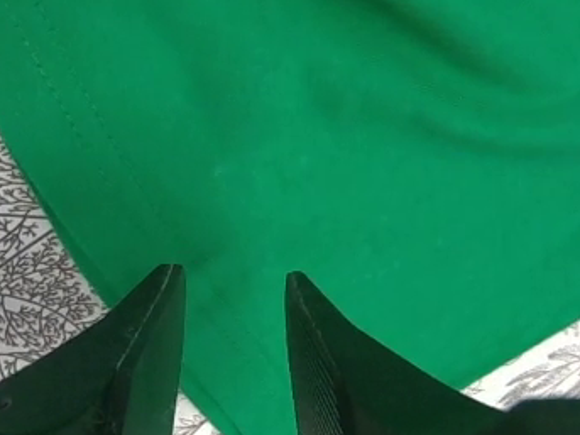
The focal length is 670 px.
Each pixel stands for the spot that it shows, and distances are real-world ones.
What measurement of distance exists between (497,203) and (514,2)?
0.199 ft

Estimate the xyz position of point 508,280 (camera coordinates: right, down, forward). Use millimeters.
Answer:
(71, 20, 223)

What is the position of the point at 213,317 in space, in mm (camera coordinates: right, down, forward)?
(-21, 28, 184)

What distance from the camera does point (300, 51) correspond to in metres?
0.15

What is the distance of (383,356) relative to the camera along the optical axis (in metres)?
0.10

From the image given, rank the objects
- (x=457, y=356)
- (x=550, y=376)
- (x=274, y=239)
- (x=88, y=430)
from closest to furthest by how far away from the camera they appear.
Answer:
1. (x=88, y=430)
2. (x=274, y=239)
3. (x=457, y=356)
4. (x=550, y=376)

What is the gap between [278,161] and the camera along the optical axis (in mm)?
168

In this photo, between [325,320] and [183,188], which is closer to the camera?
[325,320]

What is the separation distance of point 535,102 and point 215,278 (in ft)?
0.33

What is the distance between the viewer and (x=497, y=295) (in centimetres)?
22.5

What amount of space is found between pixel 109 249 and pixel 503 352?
0.487ft

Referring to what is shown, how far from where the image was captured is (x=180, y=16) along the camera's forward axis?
141mm

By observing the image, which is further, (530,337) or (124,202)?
(530,337)

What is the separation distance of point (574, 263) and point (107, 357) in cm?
18.5

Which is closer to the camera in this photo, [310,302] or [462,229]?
[310,302]

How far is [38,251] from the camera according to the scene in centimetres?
15.6

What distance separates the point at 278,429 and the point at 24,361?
0.09 m

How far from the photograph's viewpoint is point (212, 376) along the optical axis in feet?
0.64

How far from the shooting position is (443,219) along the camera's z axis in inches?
7.85

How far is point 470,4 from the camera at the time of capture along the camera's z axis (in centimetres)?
16.6

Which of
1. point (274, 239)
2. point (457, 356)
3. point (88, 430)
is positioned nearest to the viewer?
point (88, 430)

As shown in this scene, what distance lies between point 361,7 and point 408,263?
80mm

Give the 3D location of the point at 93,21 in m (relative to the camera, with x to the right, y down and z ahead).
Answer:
(-0.041, -0.041, 0.135)
